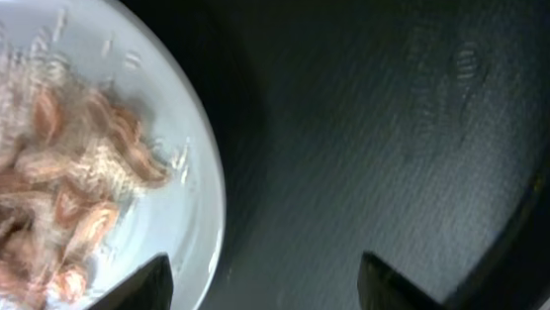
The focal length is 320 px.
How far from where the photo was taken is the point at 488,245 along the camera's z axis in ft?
0.505

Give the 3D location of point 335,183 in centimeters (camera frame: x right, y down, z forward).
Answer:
(2.8, 1.3, 14.8)

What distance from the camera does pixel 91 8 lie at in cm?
12.6

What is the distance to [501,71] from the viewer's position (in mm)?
136

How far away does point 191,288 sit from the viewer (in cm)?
14.6

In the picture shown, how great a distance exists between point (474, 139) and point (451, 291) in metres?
0.077

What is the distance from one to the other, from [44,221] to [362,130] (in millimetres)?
148

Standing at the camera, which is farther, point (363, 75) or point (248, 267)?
point (248, 267)

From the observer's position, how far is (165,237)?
5.95 inches

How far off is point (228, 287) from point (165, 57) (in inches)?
4.44

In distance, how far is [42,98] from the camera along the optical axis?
5.05 inches

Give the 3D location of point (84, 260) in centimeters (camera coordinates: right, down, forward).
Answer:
(-9.3, 5.2, 15.3)

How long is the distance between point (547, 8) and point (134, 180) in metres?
0.187

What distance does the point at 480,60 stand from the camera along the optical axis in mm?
135

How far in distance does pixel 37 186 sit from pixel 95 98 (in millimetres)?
45

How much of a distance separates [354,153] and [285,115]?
0.035 metres

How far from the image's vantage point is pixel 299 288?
0.527ft

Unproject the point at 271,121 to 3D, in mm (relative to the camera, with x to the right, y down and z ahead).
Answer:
(-2, -15, 142)

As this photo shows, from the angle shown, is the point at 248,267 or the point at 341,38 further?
the point at 248,267

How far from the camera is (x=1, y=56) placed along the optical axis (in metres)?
0.129
